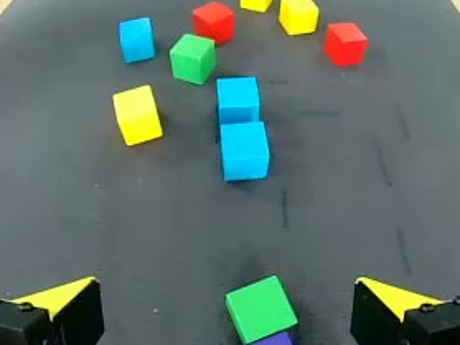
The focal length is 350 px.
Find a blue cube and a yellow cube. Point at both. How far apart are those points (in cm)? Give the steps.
Blue cube: at (246, 144), depth ≈ 23.3 cm
Yellow cube: at (136, 106), depth ≈ 24.9 cm
Gap in the image plane ≈ 8.7 cm
Depth gap = 24.9 - 23.3 = 1.6 cm
Total distance = sqrt(gap in the image plane^2 + depth gap^2) = sqrt(8.7^2 + 1.6^2) = 8.8 cm
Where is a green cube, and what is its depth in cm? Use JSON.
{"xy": [259, 309], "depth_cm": 17.4}
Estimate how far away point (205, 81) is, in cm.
30.8
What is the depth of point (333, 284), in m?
0.210
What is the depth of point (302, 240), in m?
0.228
